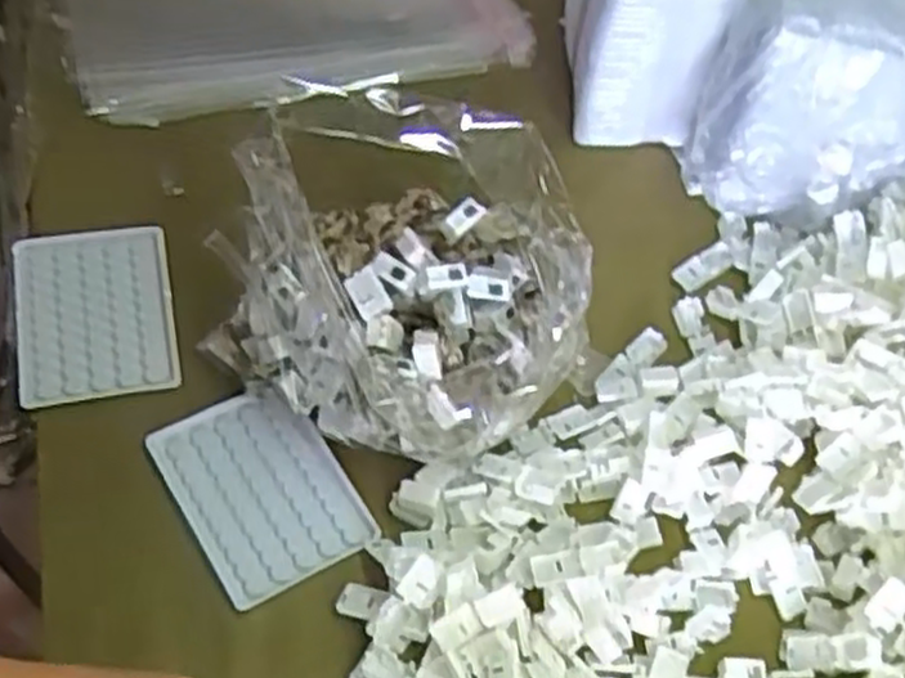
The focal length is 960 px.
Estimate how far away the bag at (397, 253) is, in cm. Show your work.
Endpoints: (205, 341), (588, 339)
True size: about 23.0 cm
Size in pixels = sqrt((588 - 205)^2 + (341 - 339)^2) = 383 px
Distance from the camera = focal length * true size / size in pixels = 960 * 23.0 / 383 = 57.7 cm
